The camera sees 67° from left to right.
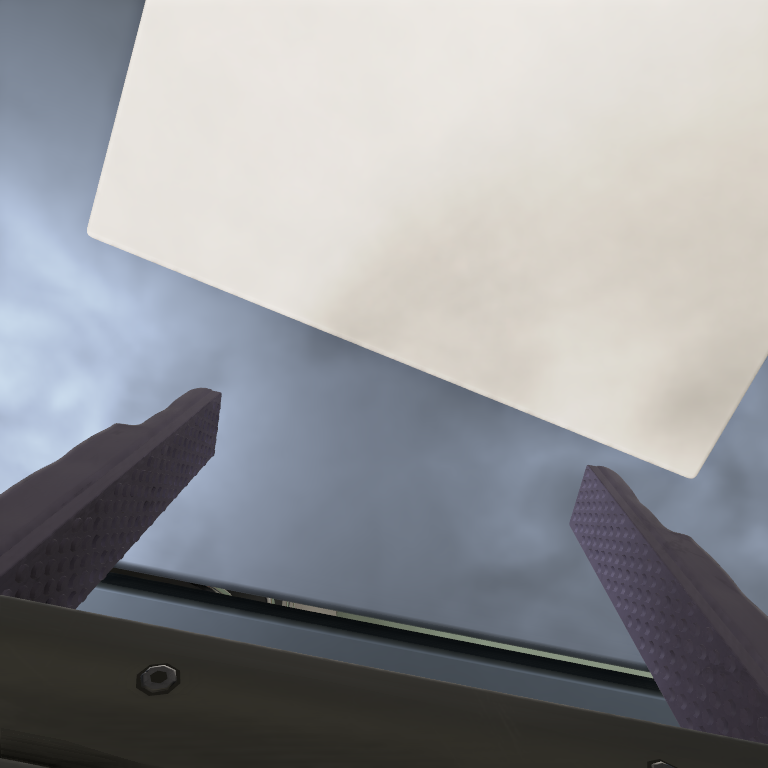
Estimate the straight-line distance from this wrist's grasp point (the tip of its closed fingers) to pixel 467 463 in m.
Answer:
0.07

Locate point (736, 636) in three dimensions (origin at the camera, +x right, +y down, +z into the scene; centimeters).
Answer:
(7.0, 5.0, 11.6)

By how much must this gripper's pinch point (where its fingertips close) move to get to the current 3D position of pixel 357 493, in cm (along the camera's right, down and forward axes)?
(-1.7, 2.4, 6.3)

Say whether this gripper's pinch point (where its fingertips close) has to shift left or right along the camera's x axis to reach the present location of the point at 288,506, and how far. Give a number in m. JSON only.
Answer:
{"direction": "left", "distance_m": 0.050}

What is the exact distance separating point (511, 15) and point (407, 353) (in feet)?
0.43

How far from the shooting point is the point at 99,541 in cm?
12.6

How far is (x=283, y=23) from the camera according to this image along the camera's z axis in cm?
21.7

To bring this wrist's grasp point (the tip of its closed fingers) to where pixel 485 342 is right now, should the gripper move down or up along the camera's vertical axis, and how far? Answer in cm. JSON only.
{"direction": "up", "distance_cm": 4.4}

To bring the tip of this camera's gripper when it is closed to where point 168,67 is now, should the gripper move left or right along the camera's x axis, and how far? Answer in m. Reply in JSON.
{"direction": "left", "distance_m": 0.087}

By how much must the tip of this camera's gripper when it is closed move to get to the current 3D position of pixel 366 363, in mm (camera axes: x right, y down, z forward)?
(-13, -35, 47)

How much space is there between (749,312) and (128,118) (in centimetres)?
25.8

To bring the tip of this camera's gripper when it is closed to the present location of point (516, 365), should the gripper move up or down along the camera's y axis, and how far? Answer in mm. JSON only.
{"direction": "up", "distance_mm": 34}

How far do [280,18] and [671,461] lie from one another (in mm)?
237

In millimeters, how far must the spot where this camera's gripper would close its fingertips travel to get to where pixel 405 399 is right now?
54

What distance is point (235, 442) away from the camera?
0.27 metres

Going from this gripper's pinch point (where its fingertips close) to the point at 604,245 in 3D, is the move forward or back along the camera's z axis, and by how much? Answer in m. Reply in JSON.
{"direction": "forward", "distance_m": 0.025}

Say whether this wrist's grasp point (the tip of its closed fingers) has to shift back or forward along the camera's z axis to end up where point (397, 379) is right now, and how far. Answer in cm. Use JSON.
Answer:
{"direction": "forward", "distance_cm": 4.8}

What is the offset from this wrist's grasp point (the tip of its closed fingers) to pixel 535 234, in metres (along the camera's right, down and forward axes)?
(0.055, -0.086, 0.025)

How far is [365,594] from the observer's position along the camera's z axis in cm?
28.2

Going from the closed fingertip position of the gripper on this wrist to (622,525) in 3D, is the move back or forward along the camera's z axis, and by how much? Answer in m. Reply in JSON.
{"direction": "back", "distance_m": 0.039}
